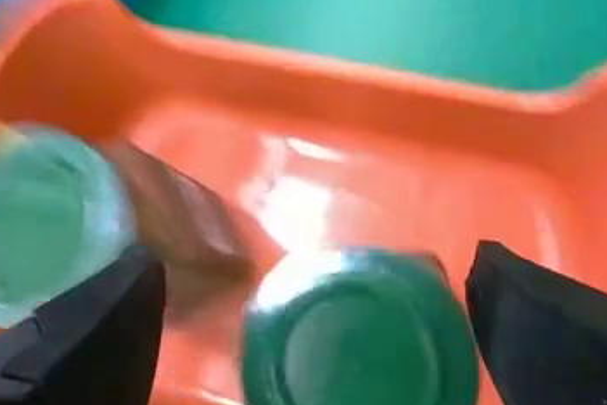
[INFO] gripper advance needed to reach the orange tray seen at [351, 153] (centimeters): 11.1
